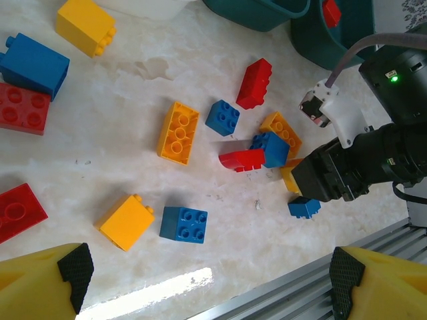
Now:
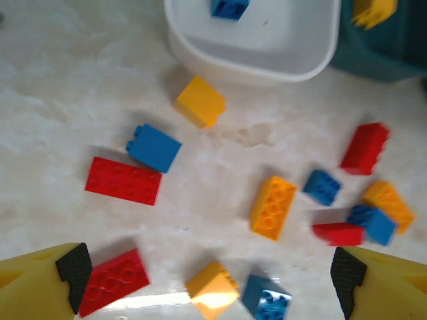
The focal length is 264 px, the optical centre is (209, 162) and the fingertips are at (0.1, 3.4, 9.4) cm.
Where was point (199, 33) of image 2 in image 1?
out of view
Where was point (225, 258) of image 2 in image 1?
[137, 191]
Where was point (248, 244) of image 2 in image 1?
[160, 176]
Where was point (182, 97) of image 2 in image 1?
[64, 9]
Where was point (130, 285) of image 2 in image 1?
[20, 223]
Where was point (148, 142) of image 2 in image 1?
[25, 53]
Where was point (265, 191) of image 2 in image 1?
[169, 118]
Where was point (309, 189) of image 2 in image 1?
[212, 117]
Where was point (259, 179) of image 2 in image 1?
[162, 112]
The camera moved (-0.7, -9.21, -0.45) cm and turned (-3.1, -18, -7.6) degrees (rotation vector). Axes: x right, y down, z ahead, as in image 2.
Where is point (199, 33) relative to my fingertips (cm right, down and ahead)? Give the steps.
Match in image 1: out of view, so can't triangulate
Depth by eye ≈ 27.9 cm
Right of the camera = (x - centre x) · depth / focal length = (199 - 209) · 27.9 / 264 = -1.1 cm
Down from the camera = (y - centre y) · depth / focal length = (33 - 162) · 27.9 / 264 = -13.6 cm
From the fingertips = (right, down, depth) - fingertips = (-1.1, -13.6, 27.9) - (0.1, 3.4, 9.4) = (-1.2, -17.0, 18.5) cm
Between the fingers? no
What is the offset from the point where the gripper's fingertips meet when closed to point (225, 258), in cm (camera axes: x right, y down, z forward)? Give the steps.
Match in image 1: (137, 191)
Lens distortion: small
With the camera's turn undone = (137, 191) rotated by (3.1, 18, 7.6) degrees = (219, 172)
Disparity in y = 172 - 258 = -86 px
Pixels from centre = 172 - 162 = 10 px
Depth = (focal length · move down - pixels from centre · move ahead) / disparity = (264 · (-9.21) - 10 · (-0.45)) / (-86) = (-2431.44 - (-4.5)) / (-86) = -2426.94 / (-86) = 28.2 cm
Right of the camera = (x - centre x) · depth / focal length = (225 - 209) · 28.2 / 264 = 1.7 cm
Down from the camera = (y - centre y) · depth / focal length = (258 - 162) · 28.2 / 264 = 10.3 cm
From the fingertips = (right, down, depth) - fingertips = (1.7, 10.3, 28.2) - (0.1, 3.4, 9.4) = (1.6, 6.9, 18.8) cm
Between the fingers? no
